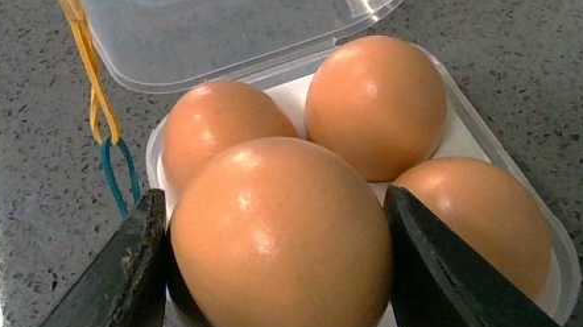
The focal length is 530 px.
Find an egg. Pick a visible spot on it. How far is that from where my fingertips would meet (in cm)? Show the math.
Where the fingertips would meet: at (261, 207), depth ≈ 10.0 cm
Egg: at (278, 231), depth ≈ 8.1 cm
Forward = object depth − fingertip depth = 8.1 − 10.0 = -1.9 cm
Right of the fingertips ≈ 0.1 cm
Down from the fingertips ≈ -0.1 cm
Straight-line distance = √(forward² + right² + down²) = √((-1.9)² + 0.1² + (-0.1)²) = 1.9 cm
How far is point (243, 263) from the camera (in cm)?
8.0
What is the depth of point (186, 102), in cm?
14.8
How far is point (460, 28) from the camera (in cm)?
22.3
